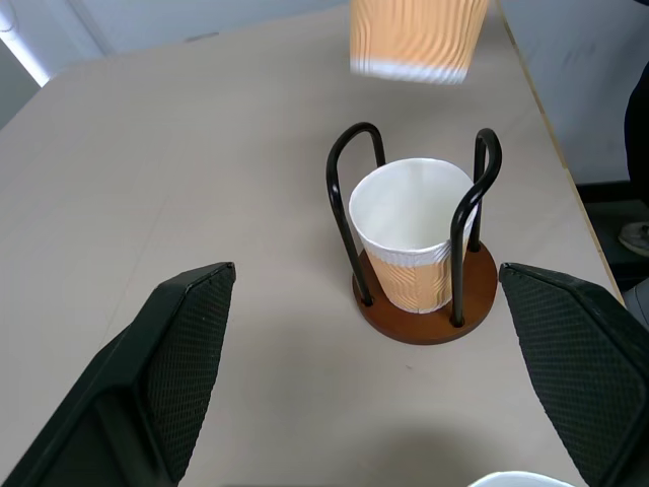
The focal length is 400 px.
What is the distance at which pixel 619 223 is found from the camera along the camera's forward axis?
100.6 centimetres

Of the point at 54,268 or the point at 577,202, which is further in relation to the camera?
the point at 54,268

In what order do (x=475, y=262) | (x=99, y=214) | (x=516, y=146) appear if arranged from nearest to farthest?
(x=475, y=262) < (x=516, y=146) < (x=99, y=214)

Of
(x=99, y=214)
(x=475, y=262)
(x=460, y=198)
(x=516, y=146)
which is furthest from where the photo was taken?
(x=99, y=214)

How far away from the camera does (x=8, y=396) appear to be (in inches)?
12.96

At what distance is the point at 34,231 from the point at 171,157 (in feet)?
0.586

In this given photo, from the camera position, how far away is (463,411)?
24.3 centimetres

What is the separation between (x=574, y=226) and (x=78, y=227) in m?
0.487

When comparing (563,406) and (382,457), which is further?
(382,457)

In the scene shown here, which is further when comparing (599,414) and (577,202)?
(577,202)

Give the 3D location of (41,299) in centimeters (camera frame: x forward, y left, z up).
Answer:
(38.8, 27.9, -5.3)

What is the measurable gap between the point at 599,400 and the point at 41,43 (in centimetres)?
112.2

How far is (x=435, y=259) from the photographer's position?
0.215 m

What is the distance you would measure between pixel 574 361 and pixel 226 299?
0.250ft

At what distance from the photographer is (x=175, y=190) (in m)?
0.441

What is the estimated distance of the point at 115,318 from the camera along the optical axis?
352mm

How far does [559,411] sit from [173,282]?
0.082 meters

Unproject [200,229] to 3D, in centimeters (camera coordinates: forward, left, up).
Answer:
(39.5, 12.2, 1.6)

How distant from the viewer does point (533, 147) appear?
1.179 ft

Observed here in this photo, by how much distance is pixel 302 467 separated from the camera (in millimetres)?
245

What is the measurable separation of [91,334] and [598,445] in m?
0.379

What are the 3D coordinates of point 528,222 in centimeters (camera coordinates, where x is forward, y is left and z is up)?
(31.2, -16.1, 1.8)

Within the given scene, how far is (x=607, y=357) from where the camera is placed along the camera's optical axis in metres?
0.065
